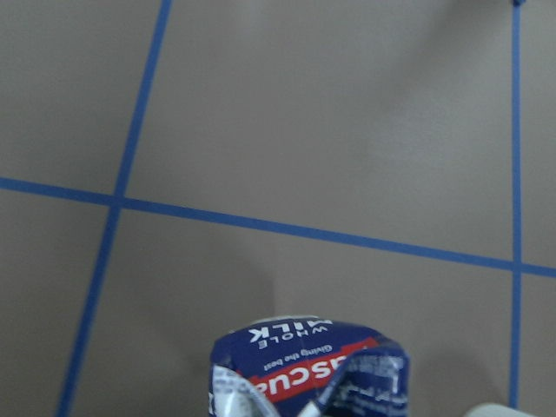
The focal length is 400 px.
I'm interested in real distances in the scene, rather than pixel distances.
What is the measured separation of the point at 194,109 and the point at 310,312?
21.8 cm

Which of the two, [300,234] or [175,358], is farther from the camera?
[300,234]

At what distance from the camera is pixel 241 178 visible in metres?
0.376

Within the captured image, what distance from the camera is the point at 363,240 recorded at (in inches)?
14.94

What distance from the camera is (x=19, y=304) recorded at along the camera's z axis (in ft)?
1.091

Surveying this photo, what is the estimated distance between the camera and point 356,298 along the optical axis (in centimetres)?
36.8

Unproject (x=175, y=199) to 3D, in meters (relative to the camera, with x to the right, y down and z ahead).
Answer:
(-0.093, -0.010, 0.365)

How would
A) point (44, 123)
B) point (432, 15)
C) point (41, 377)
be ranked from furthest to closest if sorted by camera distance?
point (432, 15)
point (44, 123)
point (41, 377)

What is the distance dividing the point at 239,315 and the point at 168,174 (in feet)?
0.467

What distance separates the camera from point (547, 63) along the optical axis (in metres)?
0.443

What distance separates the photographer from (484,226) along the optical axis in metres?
0.398

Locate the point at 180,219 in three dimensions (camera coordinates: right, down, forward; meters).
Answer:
(-0.088, 0.008, 0.361)

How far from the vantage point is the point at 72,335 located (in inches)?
13.12

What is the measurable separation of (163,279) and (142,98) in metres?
0.169

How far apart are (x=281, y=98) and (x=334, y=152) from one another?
0.073 metres

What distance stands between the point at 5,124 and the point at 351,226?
32.6 cm

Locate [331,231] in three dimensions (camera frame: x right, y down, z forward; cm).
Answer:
(4.9, 1.9, 37.7)

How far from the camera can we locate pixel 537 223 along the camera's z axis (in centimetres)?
40.6

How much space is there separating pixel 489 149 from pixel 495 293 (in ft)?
0.473

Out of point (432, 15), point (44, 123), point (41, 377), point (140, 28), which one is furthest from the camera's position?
point (432, 15)

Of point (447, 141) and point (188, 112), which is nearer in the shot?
point (188, 112)

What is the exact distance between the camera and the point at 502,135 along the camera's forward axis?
0.419 m
